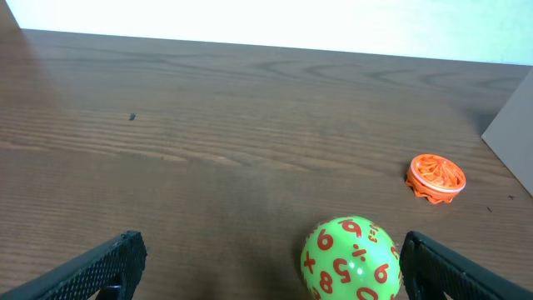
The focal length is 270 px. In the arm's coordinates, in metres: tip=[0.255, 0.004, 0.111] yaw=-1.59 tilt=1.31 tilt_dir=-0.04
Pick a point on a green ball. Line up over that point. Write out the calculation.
Green ball: pixel (351, 254)
Where the gripper would land: below the picture
Offset right in the picture ≈ 0.052 m
Offset up in the picture ≈ 0.029 m
Picture right, in the arm's axes = (cos(yaw), sin(yaw)) = (cos(-1.59), sin(-1.59)) = (-0.019, -1.000)
Picture up, in the arm's axes = (-sin(yaw), cos(yaw)) = (1.000, -0.019)
Move = offset right × picture right + offset up × picture up = 0.052 × (-0.019, -1.000) + 0.029 × (1.000, -0.019) = (0.028, -0.053) m
Goal = tip + move = (0.255, 0.004) + (0.028, -0.053) = (0.283, -0.049) m
Distance to move = √(0.028² + (-0.053)²) = 0.060 m
Lined up before moving (within 0.02 m)? 0.060 ≥ 0.02, so no
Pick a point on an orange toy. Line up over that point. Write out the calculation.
Orange toy: pixel (435, 176)
Where the gripper would land: below the picture
Offset right in the picture ≈ 0.172 m
Offset up in the picture ≈ 0.134 m
Picture right, in the arm's axes = (cos(yaw), sin(yaw)) = (cos(-1.59), sin(-1.59)) = (-0.019, -1.000)
Picture up, in the arm's axes = (-sin(yaw), cos(yaw)) = (1.000, -0.019)
Move = offset right × picture right + offset up × picture up = 0.172 × (-0.019, -1.000) + 0.134 × (1.000, -0.019) = (0.131, -0.175) m
Goal = tip + move = (0.255, 0.004) + (0.131, -0.175) = (0.386, -0.171) m
Distance to move = √(0.131² + (-0.175)²) = 0.219 m
Lined up before moving (within 0.02 m)? 0.219 ≥ 0.02, so no
